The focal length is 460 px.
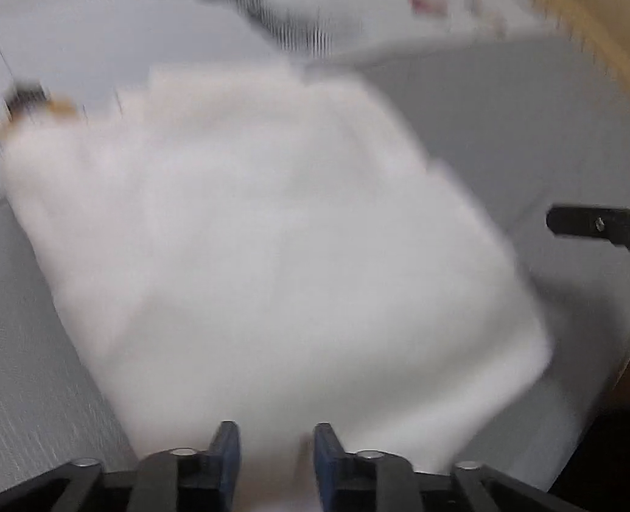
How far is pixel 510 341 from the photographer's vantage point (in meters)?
0.202

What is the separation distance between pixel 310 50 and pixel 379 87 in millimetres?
68

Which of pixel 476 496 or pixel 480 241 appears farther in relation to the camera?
pixel 480 241

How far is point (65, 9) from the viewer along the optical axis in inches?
12.51

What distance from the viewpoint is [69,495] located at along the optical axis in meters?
0.067

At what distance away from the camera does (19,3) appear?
30.9cm

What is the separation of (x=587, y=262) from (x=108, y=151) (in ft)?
1.277

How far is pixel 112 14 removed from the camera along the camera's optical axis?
328 mm

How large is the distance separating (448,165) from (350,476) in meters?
0.300

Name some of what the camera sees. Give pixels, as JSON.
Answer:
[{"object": "white garment", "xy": [278, 245]}]

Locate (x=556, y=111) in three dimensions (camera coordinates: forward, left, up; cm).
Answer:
(49.2, -30.3, 19.1)

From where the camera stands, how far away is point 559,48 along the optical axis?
0.640 metres

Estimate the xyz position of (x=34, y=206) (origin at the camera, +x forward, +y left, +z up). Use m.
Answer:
(0.175, 0.125, 0.026)

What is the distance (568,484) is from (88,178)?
1.119 ft

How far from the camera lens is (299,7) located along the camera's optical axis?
40.7 cm

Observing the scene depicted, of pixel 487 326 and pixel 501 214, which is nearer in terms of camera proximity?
pixel 487 326

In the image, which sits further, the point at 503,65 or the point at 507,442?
the point at 503,65

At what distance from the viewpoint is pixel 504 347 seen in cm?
19.9
